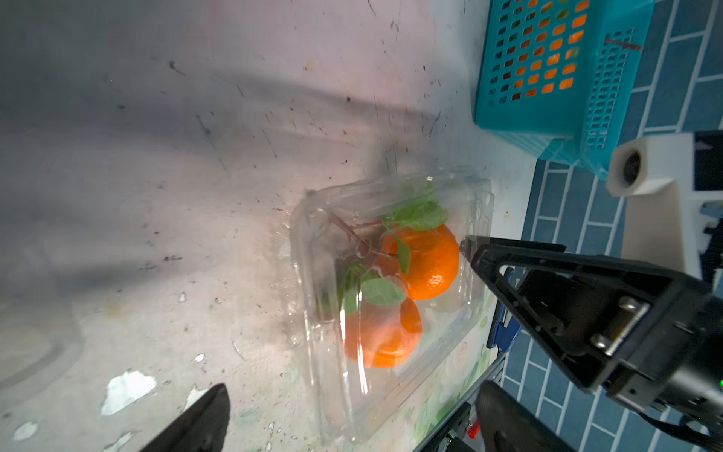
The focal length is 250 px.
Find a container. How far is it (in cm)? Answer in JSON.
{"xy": [360, 228], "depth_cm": 20.2}
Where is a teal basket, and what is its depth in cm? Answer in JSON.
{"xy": [563, 49], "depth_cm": 21.7}
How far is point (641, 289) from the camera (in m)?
0.123
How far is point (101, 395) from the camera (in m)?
0.119
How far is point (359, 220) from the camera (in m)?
0.202
